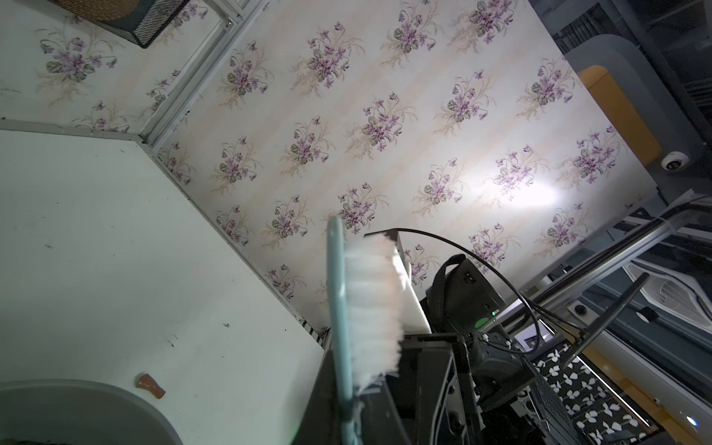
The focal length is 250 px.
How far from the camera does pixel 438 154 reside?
2.250ft

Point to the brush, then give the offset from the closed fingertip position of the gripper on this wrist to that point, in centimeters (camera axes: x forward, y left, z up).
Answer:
(338, 347), offset (-2.0, 0.4, 1.4)

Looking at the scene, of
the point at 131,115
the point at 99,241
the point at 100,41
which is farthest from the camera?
the point at 131,115

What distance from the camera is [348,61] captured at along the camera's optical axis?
64.9 cm

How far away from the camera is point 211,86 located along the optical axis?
2.224 feet

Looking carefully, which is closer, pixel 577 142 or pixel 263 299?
pixel 263 299

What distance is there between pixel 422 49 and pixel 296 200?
50.1 cm

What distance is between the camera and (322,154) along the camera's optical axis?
70.2 cm

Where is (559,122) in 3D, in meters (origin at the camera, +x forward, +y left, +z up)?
(0.656, -0.548, 0.240)

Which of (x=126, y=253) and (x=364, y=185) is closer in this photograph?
(x=126, y=253)

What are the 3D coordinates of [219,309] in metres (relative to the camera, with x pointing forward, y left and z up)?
(0.504, 0.267, -0.169)

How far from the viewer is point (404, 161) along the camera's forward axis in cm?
69.4

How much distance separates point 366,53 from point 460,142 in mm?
330

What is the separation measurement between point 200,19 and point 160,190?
0.38 meters

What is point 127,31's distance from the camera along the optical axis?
397 millimetres

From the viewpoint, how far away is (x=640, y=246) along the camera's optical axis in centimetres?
60.9

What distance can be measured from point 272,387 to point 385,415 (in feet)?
1.70

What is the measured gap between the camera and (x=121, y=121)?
0.62 m
